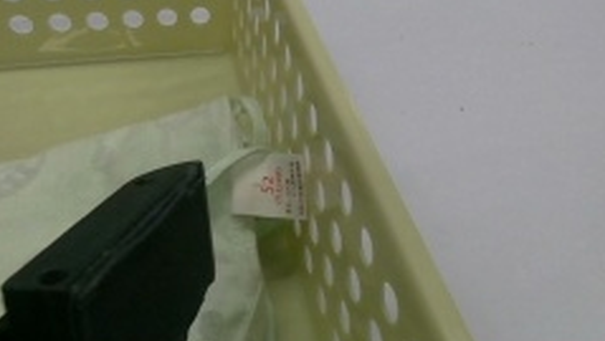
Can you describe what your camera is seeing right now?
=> A black gripper part reaches into a pale yellow basket with holes in its sides, where a light green cloth with a small white tag lies, and a plain pale surface is outside.
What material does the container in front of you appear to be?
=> It looks like it is made of plastic.
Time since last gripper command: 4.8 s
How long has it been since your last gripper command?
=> 4.8 seconds
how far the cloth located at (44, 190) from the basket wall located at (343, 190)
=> ~104 mm
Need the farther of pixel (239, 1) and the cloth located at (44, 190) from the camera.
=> pixel (239, 1)
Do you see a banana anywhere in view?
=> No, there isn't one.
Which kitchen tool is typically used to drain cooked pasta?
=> A colander
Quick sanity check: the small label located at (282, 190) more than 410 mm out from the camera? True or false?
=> false
